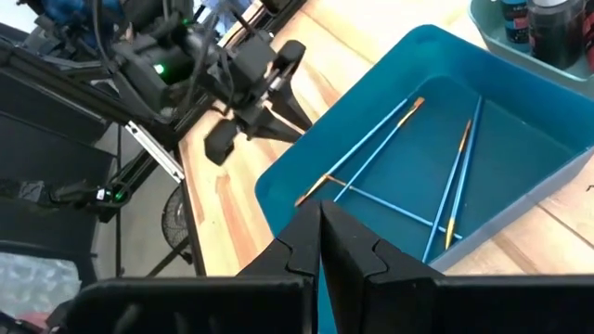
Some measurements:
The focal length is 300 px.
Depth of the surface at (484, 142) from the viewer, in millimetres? About 284 mm from the camera.
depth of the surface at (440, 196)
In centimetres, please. I'd say 28.9 cm.
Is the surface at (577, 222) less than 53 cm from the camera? yes
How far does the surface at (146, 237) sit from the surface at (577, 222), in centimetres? Just about 249.7 cm.
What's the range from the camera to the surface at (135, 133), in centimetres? 59.4 cm.
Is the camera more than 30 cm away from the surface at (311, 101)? yes
